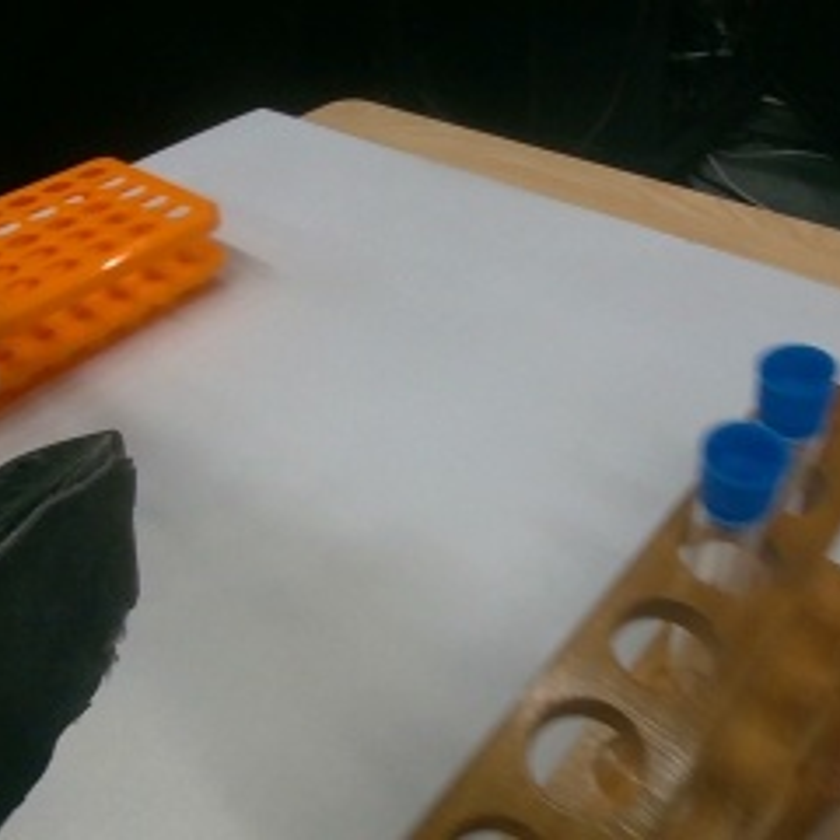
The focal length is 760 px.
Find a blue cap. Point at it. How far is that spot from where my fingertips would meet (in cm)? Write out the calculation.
Where the fingertips would meet: pixel (486, 463), depth ≈ 11.2 cm
Blue cap: pixel (796, 372), depth ≈ 16.2 cm
Ahead = object depth − fingertip depth = 16.2 − 11.2 = 5.0 cm
Right of the fingertips ≈ 7.0 cm
Down from the fingertips ≈ -1.6 cm
Straight-line distance = √(ahead² + right² + down²) = √(5.0² + 7.0² + (-1.6)²) = 8.7 cm
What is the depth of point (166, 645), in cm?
26.8
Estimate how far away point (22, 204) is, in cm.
44.2
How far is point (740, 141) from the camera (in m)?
1.939
